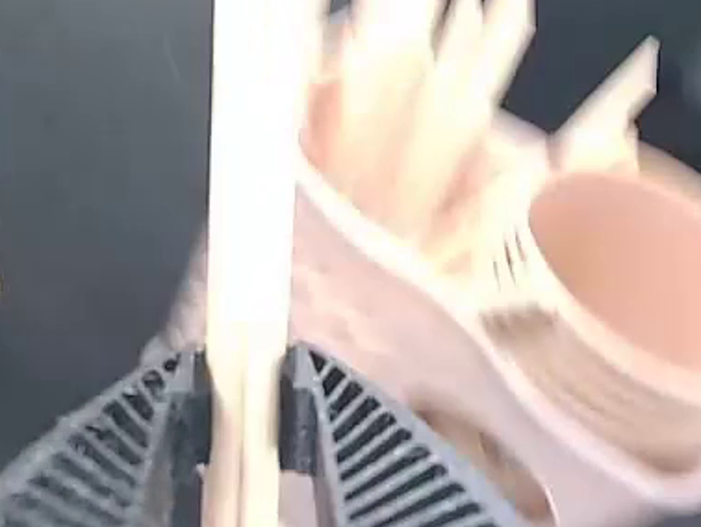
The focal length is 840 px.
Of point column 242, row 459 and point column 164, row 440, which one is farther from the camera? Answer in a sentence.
Of point column 164, row 440 and point column 242, row 459, the one farther from the camera is point column 242, row 459.

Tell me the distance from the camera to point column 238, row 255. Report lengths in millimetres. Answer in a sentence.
Relative to the camera, point column 238, row 255 sits at a depth of 119 millimeters.

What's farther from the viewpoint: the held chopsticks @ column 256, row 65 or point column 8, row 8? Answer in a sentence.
Comparing point column 8, row 8 and the held chopsticks @ column 256, row 65, the more distant object is point column 8, row 8.

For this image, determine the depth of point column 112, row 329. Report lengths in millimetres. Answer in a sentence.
Point column 112, row 329 lies at roughly 337 millimeters from the camera.

